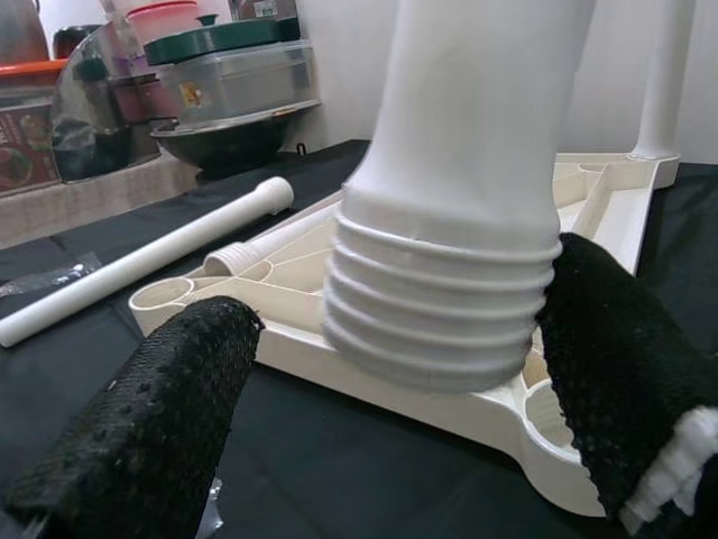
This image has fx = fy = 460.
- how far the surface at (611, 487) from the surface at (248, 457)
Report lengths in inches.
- Close to 9.6 inches.
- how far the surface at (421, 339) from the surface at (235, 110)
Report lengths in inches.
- Close to 39.2 inches.
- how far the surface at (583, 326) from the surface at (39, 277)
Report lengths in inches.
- Close to 24.9 inches.
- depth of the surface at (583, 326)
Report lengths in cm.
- Maybe 7.4 centimetres.
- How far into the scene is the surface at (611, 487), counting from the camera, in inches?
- 2.6 inches from the camera.
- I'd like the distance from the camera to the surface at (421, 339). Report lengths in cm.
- 7.9 centimetres from the camera.
